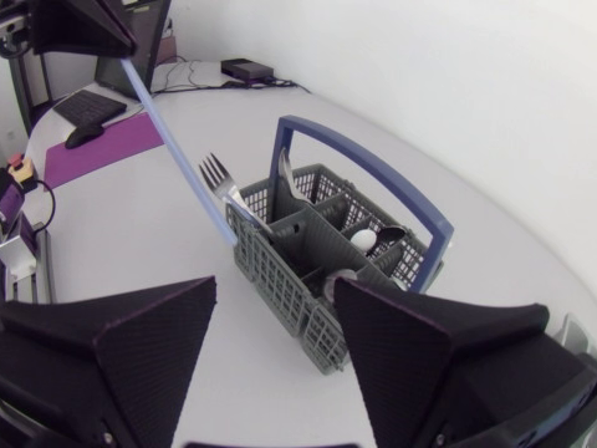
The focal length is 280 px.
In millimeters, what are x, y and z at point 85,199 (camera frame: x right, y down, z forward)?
(-422, -43, 445)

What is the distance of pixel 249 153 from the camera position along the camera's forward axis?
24.03 inches

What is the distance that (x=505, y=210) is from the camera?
585 mm

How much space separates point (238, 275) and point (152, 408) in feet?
1.077

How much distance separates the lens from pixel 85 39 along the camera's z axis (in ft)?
0.321

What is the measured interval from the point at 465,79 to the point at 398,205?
37.8 centimetres

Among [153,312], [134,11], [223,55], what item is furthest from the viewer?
[223,55]

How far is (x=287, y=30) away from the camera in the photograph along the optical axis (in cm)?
89.5

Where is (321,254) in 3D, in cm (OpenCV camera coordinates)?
(2.7, 3.6, 33.5)

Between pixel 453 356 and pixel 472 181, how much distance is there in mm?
750

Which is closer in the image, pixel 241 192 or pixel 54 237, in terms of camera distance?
pixel 241 192

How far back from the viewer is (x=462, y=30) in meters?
0.474

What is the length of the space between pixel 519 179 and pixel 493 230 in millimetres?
162

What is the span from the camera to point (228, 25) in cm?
114.7

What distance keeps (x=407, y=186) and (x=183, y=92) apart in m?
0.942

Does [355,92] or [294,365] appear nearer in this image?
[294,365]

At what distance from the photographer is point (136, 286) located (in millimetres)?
341

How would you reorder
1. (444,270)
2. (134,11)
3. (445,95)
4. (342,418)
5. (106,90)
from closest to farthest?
(342,418), (444,270), (445,95), (134,11), (106,90)

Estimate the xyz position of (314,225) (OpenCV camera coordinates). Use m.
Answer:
(0.018, 0.002, 0.326)

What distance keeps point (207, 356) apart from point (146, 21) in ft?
3.255

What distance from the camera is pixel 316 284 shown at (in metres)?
0.354

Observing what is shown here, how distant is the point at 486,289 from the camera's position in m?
0.408

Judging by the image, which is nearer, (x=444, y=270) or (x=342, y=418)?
(x=342, y=418)
